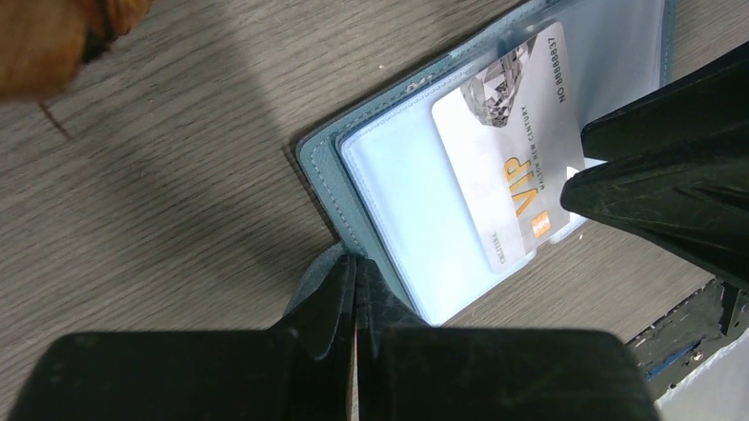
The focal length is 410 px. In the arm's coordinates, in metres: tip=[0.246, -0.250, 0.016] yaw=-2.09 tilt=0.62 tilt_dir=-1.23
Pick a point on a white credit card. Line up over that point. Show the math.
White credit card: pixel (505, 118)
Going straight down, the gripper lands at: (348, 260)
Gap right in the image ≈ 0.055 m
Gap up in the image ≈ 0.050 m
Image right, in the arm's axes = (cos(yaw), sin(yaw)) = (cos(-2.09), sin(-2.09)) = (-0.496, -0.868)
Image up, in the arm's axes = (-sin(yaw), cos(yaw)) = (0.868, -0.496)
Move = gap right · image right + gap up · image up = 0.055 · (-0.496, -0.868) + 0.050 · (0.868, -0.496) = (0.016, -0.073) m
Goal = tip + move = (0.246, -0.250) + (0.016, -0.073) = (0.262, -0.323) m
Distance to move = √(0.016² + (-0.073)²) = 0.075 m
Lined up to begin with (within 0.02 m)? 0.075 ≥ 0.02, so no
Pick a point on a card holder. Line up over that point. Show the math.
Card holder: pixel (374, 160)
Going straight down, the gripper lands at: (348, 260)
Gap right in the image ≈ 0.006 m
Gap up in the image ≈ 0.040 m
Image right, in the arm's axes = (cos(yaw), sin(yaw)) = (cos(-2.09), sin(-2.09)) = (-0.496, -0.868)
Image up, in the arm's axes = (-sin(yaw), cos(yaw)) = (0.868, -0.496)
Move = gap right · image right + gap up · image up = 0.006 · (-0.496, -0.868) + 0.040 · (0.868, -0.496) = (0.032, -0.025) m
Goal = tip + move = (0.246, -0.250) + (0.032, -0.025) = (0.278, -0.275) m
Distance to move = √(0.032² + (-0.025)²) = 0.041 m
Lined up to begin with (within 0.02 m)? 0.041 ≥ 0.02, so no
